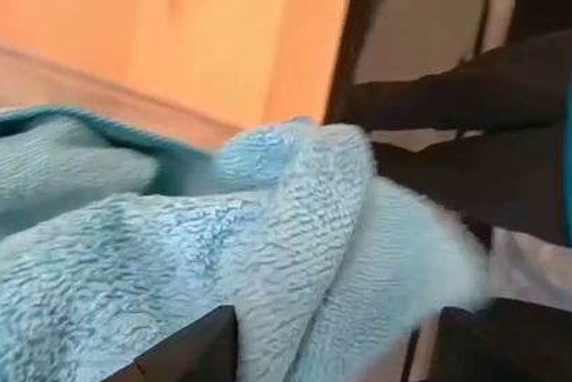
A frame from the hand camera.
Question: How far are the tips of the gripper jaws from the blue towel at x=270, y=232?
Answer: 0.030 m.

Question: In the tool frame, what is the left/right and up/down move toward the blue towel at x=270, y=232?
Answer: 0.018 m to the left, 0.022 m up.

